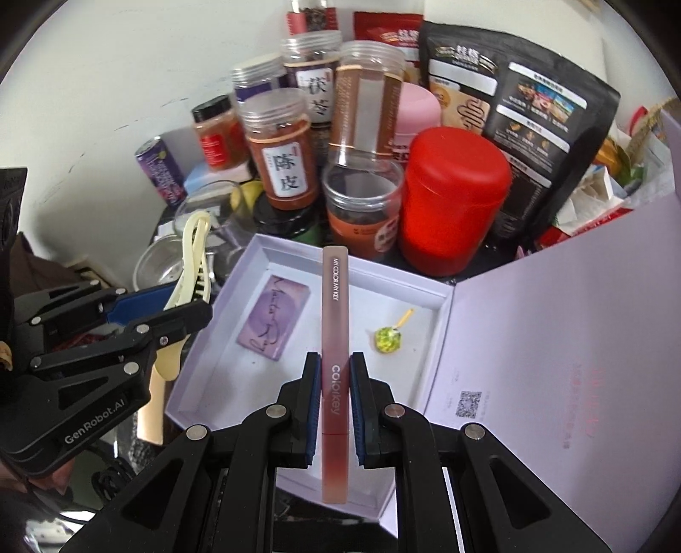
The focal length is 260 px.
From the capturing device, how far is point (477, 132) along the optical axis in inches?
8.63

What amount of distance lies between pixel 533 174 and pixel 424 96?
143mm

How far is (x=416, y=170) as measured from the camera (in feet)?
0.669

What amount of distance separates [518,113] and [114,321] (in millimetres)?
373

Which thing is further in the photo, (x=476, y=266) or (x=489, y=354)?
(x=476, y=266)

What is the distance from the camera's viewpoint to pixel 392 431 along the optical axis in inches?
2.78

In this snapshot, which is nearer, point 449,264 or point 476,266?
point 449,264

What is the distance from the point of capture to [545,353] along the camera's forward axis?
11.3cm

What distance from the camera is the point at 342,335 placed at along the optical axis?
0.385 feet

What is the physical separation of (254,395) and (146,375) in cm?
18.7

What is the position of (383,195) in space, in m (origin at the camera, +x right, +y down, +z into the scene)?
(0.044, -0.087, 0.226)

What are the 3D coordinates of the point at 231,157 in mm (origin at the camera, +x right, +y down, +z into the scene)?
(-150, -192, 323)

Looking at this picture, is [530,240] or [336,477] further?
[530,240]

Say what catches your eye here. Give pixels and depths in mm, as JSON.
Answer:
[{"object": "box", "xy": [238, 276], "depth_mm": 275}, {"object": "slim pink lip-gloss tube", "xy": [335, 306], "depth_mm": 122}, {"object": "purple card", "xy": [271, 320], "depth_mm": 274}, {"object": "stick", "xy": [388, 339], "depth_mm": 245}]

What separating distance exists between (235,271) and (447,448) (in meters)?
0.256

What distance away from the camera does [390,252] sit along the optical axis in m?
0.313

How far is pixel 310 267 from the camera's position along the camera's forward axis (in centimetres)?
30.2

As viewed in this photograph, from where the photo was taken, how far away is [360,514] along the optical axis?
0.497 feet
